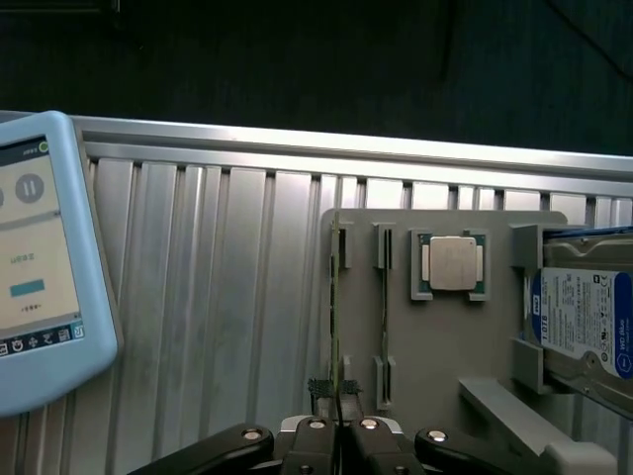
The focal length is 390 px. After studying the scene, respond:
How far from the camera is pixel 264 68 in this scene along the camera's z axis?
120.4cm

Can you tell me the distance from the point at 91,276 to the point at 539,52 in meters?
1.417

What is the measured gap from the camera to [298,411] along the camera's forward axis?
1.090 feet

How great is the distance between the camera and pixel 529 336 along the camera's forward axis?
30.4 centimetres

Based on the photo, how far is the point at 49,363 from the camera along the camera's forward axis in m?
0.297

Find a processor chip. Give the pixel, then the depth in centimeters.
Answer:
(452,262), 31.1 centimeters

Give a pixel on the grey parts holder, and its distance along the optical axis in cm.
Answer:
[495, 366], 32.1 cm

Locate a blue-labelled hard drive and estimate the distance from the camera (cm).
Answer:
(586, 320), 24.0 cm

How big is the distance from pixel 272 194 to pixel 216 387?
17.4cm

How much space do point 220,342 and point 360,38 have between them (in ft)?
3.807

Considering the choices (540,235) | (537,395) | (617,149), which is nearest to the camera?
(540,235)

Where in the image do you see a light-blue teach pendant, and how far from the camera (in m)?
(39, 266), 0.305 m

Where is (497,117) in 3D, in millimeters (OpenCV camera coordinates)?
(562, -387, 1199)

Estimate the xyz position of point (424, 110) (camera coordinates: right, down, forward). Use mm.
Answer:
(337, -407, 1199)

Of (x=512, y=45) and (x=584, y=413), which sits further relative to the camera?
(x=512, y=45)

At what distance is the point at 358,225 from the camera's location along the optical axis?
328 mm

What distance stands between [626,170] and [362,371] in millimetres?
287

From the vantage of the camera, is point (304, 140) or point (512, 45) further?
point (512, 45)

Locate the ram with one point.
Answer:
(336, 326)

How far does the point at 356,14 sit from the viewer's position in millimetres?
1219

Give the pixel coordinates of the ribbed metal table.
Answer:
(228, 296)

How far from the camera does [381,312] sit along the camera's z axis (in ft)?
1.058

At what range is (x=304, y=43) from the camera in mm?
1211
